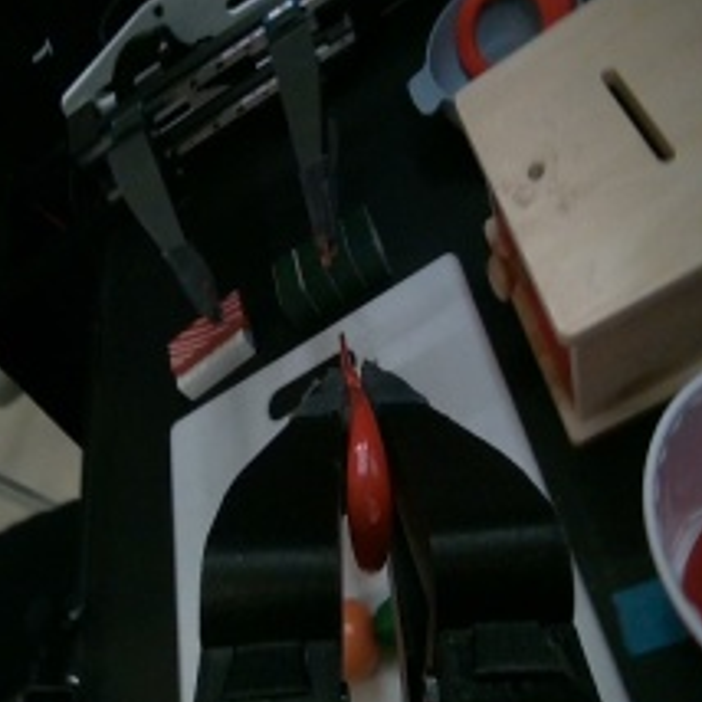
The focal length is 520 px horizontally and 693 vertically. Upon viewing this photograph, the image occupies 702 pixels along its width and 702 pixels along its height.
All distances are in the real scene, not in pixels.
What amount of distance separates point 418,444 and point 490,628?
0.029 m

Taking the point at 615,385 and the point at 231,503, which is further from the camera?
the point at 615,385

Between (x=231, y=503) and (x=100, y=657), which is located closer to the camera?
(x=231, y=503)

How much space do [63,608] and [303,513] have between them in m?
0.482

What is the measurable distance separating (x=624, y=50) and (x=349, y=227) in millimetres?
225

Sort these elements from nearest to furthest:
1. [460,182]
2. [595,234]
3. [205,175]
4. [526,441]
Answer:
1. [595,234]
2. [526,441]
3. [460,182]
4. [205,175]

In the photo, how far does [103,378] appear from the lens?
0.569 meters

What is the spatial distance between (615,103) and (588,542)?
195mm

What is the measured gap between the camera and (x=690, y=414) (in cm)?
22.7

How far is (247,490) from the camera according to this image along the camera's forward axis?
85mm

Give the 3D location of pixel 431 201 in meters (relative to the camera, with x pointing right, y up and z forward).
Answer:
(0.075, 0.104, 0.481)

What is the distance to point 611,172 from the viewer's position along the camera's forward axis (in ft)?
0.906

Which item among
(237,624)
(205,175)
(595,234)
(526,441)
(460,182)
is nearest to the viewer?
(237,624)

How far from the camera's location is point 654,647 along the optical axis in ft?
0.950

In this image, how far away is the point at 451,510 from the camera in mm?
78

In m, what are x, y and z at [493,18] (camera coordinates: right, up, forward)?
(0.137, 0.241, 0.492)

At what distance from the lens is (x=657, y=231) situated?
0.254 metres

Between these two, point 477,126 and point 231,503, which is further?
point 477,126

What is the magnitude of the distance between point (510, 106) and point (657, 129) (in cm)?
8.3

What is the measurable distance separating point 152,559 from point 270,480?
40.9 centimetres

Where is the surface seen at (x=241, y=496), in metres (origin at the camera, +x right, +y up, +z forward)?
(-0.018, -0.018, 0.084)

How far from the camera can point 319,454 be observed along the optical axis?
0.095 m

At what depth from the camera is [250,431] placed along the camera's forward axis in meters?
0.457
